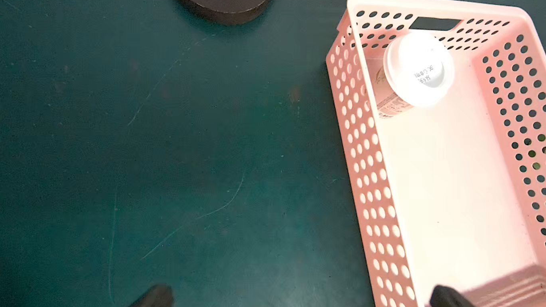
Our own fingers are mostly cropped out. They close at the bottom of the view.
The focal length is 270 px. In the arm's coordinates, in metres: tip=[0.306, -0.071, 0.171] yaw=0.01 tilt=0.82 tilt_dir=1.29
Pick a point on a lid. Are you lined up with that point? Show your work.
Lid: pixel (420, 66)
Where the gripper would land, going straight down: (250, 265)
Gap right in the picture ≈ 0.147 m
Gap up in the picture ≈ 0.171 m
Picture right, in the arm's axes = (cos(yaw), sin(yaw)) = (cos(0.01), sin(0.01)) = (1.000, 0.010)
Picture up, in the arm's axes = (-sin(yaw), cos(yaw)) = (-0.010, 1.000)
Move = gap right × picture right + gap up × picture up = 0.147 × (1.000, 0.010) + 0.171 × (-0.010, 1.000) = (0.145, 0.172) m
New position = tip + move = (0.306, -0.071) + (0.145, 0.172) = (0.451, 0.101) m
Distance to move = √(0.145² + 0.172²) = 0.225 m
Lined up (within 0.02 m)? 0.225 ≥ 0.02, so no
